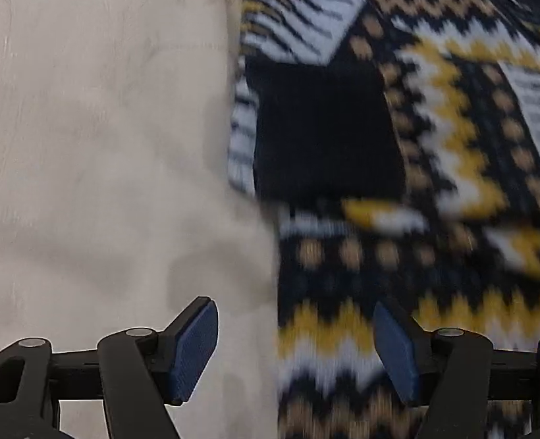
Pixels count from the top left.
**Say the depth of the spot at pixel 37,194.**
Approximately 19.3cm.

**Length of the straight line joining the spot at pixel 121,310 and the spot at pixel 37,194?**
Approximately 6.3cm.

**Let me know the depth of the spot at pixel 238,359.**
Approximately 18.3cm.

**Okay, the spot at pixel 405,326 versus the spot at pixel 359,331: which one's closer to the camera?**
The spot at pixel 405,326.

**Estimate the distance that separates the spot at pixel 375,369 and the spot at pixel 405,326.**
Approximately 7.2cm.

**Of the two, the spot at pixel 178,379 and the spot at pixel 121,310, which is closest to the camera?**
The spot at pixel 178,379.

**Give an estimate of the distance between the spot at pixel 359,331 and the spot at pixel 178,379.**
Approximately 10.2cm.

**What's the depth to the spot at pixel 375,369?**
Approximately 17.9cm.

